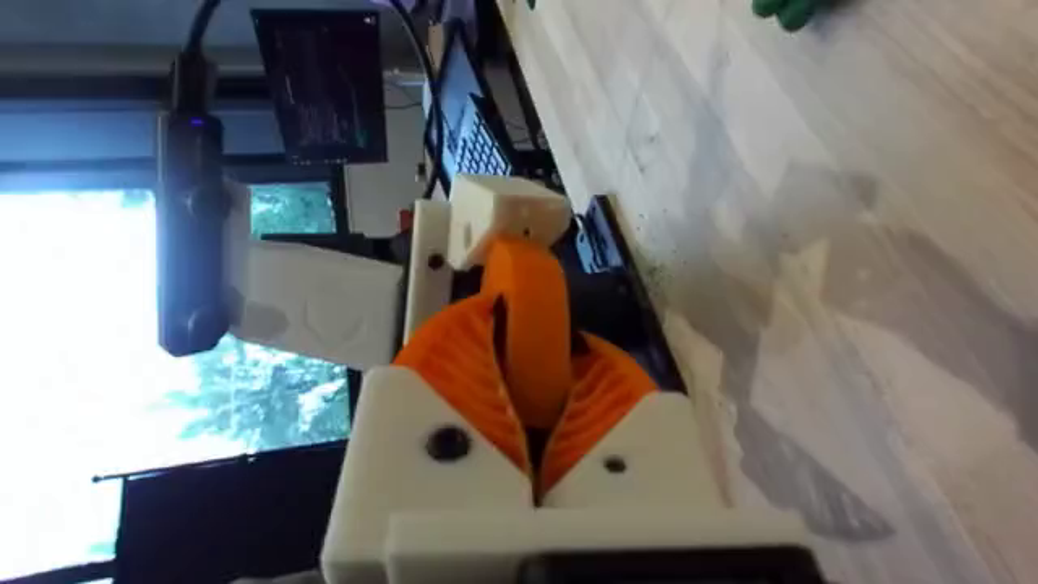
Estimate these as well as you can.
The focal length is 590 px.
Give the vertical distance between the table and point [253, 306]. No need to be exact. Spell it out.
Ten inches.

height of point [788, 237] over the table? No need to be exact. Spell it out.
Zero inches.

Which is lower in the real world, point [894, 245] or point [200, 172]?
Point [894, 245].

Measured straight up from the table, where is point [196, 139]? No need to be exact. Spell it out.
Eleven inches.

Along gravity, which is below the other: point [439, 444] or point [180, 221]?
Point [439, 444].

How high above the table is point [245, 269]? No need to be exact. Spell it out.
Ten inches.

